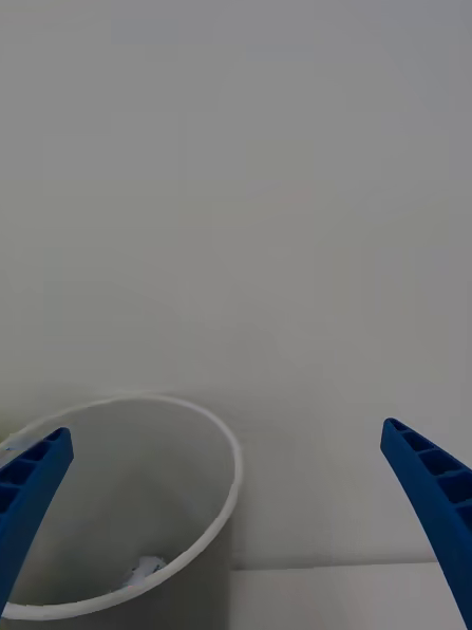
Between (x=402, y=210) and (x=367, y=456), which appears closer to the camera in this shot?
(x=402, y=210)

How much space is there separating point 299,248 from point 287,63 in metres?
0.135

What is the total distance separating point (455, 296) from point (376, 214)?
4.09 inches

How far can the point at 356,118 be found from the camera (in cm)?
31.0

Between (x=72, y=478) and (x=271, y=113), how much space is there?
0.354m

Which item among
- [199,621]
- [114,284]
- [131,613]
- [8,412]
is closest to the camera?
[131,613]

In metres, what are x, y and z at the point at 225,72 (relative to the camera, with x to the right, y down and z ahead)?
(-0.008, -0.175, 0.299)

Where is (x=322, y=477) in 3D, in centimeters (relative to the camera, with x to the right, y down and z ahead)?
(9.1, 17.0, 43.5)

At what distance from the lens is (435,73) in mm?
301

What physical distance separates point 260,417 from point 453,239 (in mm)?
232

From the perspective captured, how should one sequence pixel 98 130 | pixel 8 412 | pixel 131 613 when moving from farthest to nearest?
pixel 8 412 > pixel 98 130 > pixel 131 613

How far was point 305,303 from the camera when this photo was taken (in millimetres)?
362

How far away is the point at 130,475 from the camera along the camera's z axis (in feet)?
1.293

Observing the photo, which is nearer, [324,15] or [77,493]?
[324,15]

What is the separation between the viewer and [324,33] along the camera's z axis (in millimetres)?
291

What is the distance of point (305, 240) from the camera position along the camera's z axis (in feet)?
1.122

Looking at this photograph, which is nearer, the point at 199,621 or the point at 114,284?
the point at 199,621

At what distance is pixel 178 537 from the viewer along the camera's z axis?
0.407 metres

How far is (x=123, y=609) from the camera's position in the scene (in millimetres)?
218

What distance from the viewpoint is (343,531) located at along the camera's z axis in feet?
1.527

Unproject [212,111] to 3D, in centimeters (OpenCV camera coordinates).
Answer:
(-1.7, -15.1, 30.7)

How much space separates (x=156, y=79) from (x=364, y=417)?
344 mm

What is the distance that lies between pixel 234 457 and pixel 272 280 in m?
0.146
